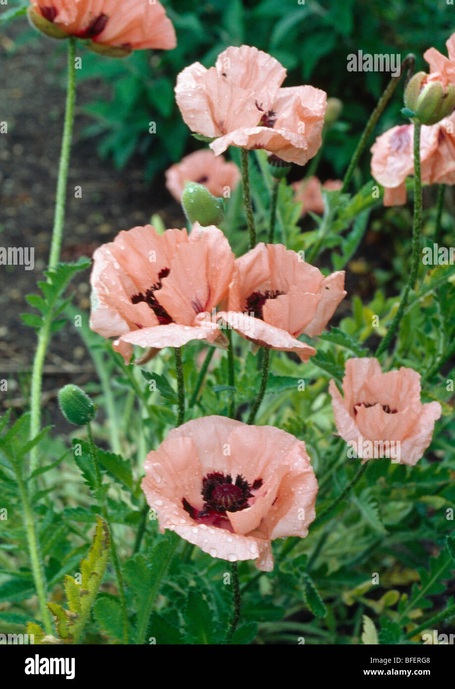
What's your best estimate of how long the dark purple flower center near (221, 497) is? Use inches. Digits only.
1.9
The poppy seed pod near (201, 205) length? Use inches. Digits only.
1.3
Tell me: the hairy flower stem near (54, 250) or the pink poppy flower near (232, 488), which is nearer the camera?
pink poppy flower
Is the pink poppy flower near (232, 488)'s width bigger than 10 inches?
No.
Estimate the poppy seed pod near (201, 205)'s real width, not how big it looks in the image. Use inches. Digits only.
0.9
